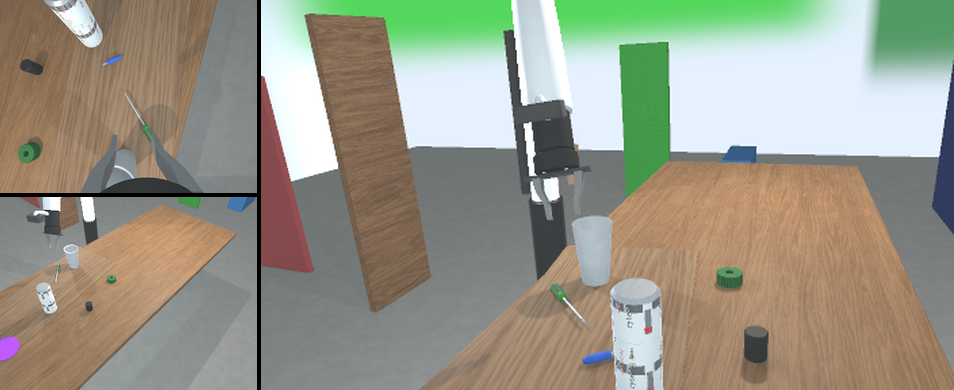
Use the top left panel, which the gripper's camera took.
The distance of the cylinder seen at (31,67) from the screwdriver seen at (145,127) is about 28.6 centimetres.
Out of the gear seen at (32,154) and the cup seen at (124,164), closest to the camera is the cup.
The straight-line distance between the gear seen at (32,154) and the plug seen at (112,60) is 27.8 centimetres.
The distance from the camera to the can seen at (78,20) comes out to 21.7 centimetres.
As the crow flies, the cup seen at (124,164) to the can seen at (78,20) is 24.4 centimetres.
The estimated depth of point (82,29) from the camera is 24.0 centimetres.
